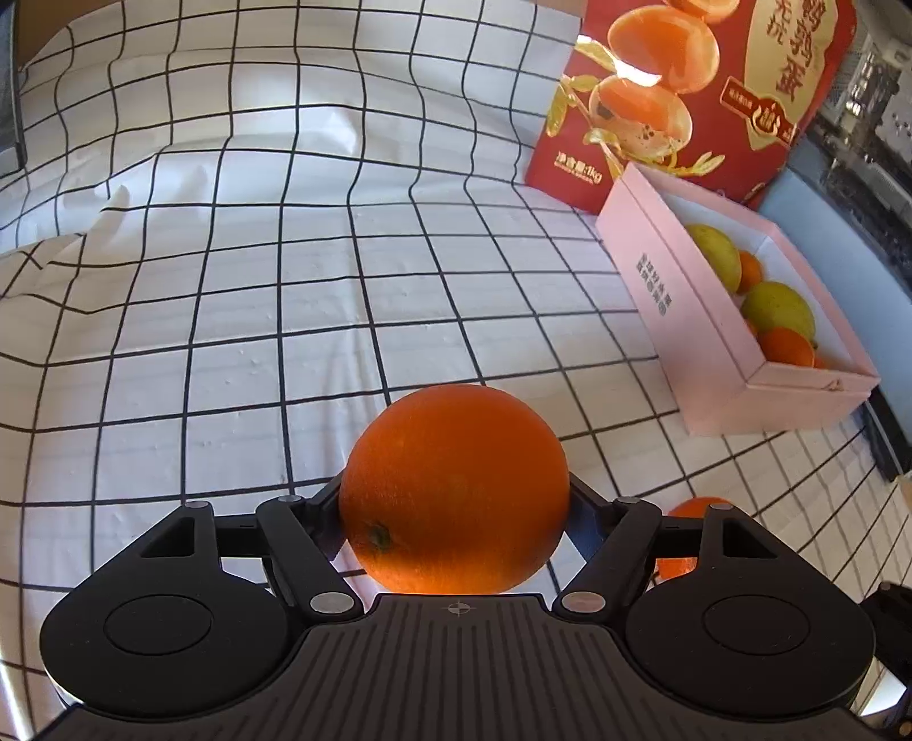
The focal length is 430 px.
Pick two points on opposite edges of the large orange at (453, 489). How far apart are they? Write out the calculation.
Actual size ≈ 6.2 cm
Edges: (341, 489), (569, 489)
Apparent size = 569 - 341 = 228 px
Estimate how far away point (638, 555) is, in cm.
7.1
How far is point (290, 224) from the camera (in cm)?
25.2
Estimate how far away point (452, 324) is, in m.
0.228
